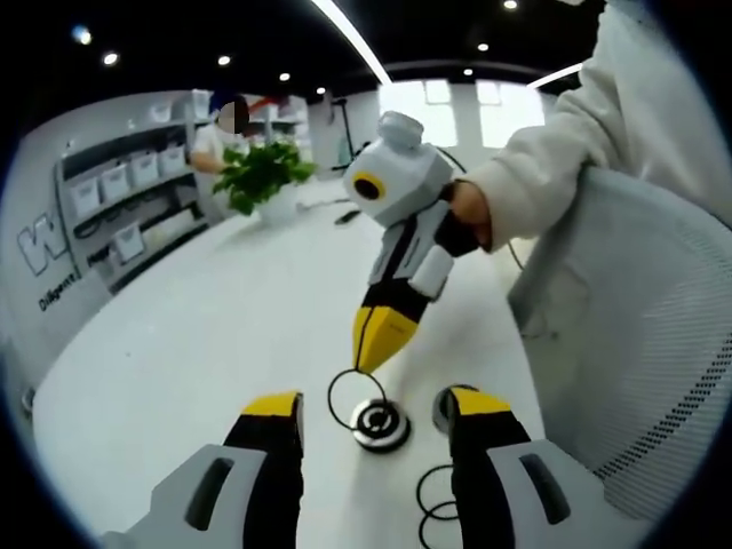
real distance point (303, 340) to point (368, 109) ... 194.3 in
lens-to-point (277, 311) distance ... 12.8 in
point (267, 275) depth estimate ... 17.1 in
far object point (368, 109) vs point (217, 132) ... Point (368, 109)
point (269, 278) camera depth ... 16.5 in
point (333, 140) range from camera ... 156.6 in
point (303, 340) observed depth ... 10.5 in
